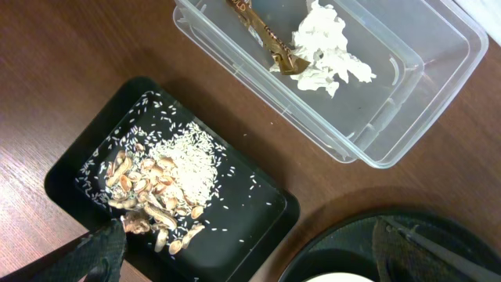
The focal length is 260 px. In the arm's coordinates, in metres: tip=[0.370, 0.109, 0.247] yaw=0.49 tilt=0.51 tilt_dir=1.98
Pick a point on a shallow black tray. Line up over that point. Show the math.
Shallow black tray: at (220, 258)
Spot straight below the gripper: (241, 177)
Offset right in the picture ≈ -0.027 m
Offset up in the picture ≈ -0.110 m
Picture right, in the arm's axes = (cos(yaw), sin(yaw)) = (cos(0.49), sin(0.49)) = (0.882, 0.471)
Picture up, in the arm's axes = (-sin(yaw), cos(yaw)) = (-0.471, 0.882)
Move = offset right × picture right + offset up × picture up = -0.027 × (0.882, 0.471) + (-0.110) × (-0.471, 0.882) = (0.028, -0.110) m
Target = tip + move = (0.370, 0.109) + (0.028, -0.110) = (0.398, -0.001) m
Length of the move = √(0.028² + (-0.110)²) = 0.114 m
Already lined up (within 0.02 m)? 0.114 ≥ 0.02, so no
